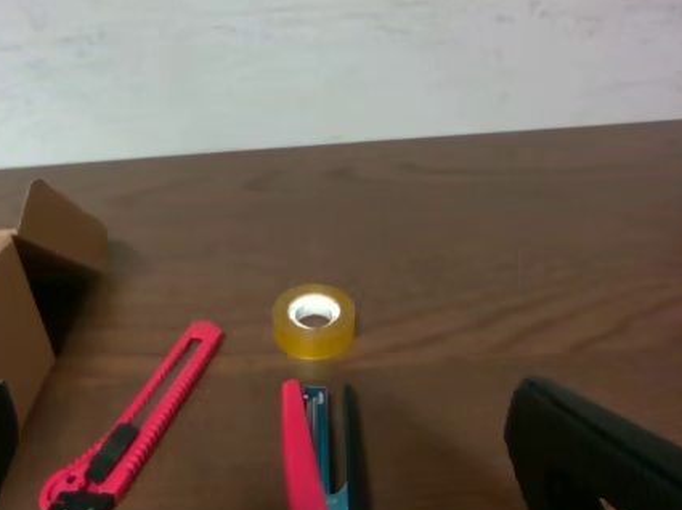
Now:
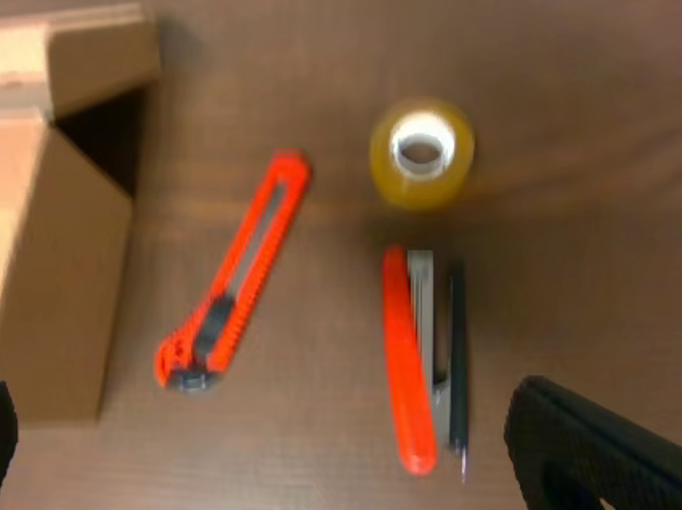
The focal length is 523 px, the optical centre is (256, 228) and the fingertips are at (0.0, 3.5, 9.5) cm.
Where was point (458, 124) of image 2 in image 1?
[343, 297]
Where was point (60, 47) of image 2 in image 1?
[39, 191]
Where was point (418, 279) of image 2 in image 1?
[313, 409]
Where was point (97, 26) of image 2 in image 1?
[68, 199]
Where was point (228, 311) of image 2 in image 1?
[131, 439]
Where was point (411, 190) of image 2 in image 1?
[307, 340]
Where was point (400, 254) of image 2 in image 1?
[297, 386]
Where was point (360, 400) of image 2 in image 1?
out of view
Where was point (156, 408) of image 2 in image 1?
out of view
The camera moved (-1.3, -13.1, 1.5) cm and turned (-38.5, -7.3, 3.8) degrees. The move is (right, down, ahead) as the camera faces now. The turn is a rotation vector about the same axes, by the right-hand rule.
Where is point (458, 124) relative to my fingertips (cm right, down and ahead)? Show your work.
Same point in image 1: (343, 297)
Lens distortion: small
Without the rotation = (343, 297) rotated by (38.5, 7.3, -3.8) degrees = (428, -101)
Shift in y = -101 - 124 = -225 px
Pixels from centre = -101 - 228 = -329 px
Depth = (focal length * move down - pixels from centre * move ahead) / shift = (523 * (-13.1) - (-329) * 1.5) / (-225) = (-6851.3 - (-493.5)) / (-225) = -6357.8 / (-225) = 28.3 cm
Right of the camera = (x - centre x) * depth / focal length = (458 - 256) * 28.3 / 523 = 10.9 cm
Down from the camera = (y - centre y) * depth / focal length = (124 - 228) * 28.3 / 523 = -5.6 cm
From the fingertips = (right, down, depth) - fingertips = (10.9, -5.6, 28.3) - (0.0, 3.5, 9.5) = (10.9, -9.1, 18.8) cm
Would closing now pinch that exact spot? no
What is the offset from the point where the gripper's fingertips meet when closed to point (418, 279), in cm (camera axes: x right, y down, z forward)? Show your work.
Same point in image 1: (313, 409)
Lens distortion: small
Without the rotation = (313, 409) rotated by (38.5, 7.3, -3.8) degrees = (385, 37)
Shift in y = 37 - 279 = -242 px
Pixels from centre = 37 - 228 = -191 px
Depth = (focal length * move down - pixels from centre * move ahead) / shift = (523 * (-13.1) - (-191) * 1.5) / (-242) = (-6851.3 - (-286.5)) / (-242) = -6564.8 / (-242) = 27.1 cm
Right of the camera = (x - centre x) * depth / focal length = (418 - 256) * 27.1 / 523 = 8.4 cm
Down from the camera = (y - centre y) * depth / focal length = (279 - 228) * 27.1 / 523 = 2.6 cm
From the fingertips = (right, down, depth) - fingertips = (8.4, 2.6, 27.1) - (0.0, 3.5, 9.5) = (8.4, -0.9, 17.6) cm
Would closing now pinch that exact spot? no
